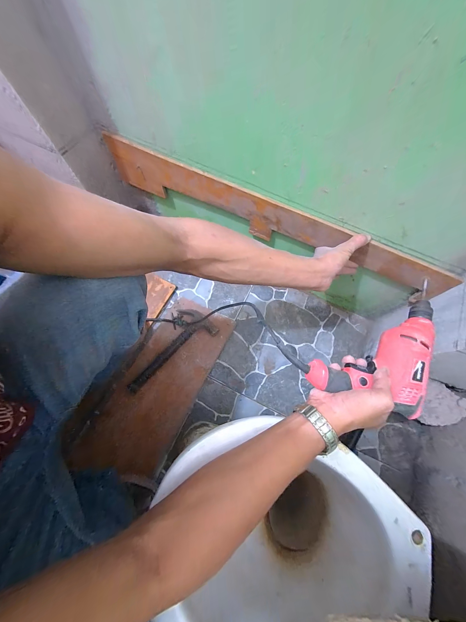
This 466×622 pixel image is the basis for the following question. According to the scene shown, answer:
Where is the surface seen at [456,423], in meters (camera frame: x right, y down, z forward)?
(0.490, 0.247, 0.440)

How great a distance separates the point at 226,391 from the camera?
57.8 centimetres

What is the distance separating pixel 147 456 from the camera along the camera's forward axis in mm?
514

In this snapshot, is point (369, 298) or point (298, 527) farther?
point (369, 298)

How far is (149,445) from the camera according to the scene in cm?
52.8

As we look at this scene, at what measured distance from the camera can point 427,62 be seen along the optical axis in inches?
8.90

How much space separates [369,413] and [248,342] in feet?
1.248

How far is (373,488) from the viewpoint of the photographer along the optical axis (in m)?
0.293

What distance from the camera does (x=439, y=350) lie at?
359 mm

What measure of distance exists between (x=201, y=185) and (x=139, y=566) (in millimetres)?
620

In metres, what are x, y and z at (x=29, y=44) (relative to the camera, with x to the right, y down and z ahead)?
(-0.396, -0.516, 0.430)

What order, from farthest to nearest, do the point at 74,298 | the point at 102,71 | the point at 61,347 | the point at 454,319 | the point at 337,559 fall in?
the point at 102,71
the point at 454,319
the point at 337,559
the point at 61,347
the point at 74,298

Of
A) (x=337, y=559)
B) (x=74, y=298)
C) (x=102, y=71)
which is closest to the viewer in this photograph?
(x=74, y=298)

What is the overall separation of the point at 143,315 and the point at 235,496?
0.860ft

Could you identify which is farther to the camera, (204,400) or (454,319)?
(204,400)

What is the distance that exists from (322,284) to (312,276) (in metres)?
0.035

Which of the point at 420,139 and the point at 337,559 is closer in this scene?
the point at 420,139

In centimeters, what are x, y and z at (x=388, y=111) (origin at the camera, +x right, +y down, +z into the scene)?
(19.7, -25.2, 27.0)

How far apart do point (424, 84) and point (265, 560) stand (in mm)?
696

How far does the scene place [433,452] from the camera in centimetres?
46.2

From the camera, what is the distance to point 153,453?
51.6 cm

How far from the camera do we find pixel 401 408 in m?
0.301

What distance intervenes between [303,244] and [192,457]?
479 millimetres
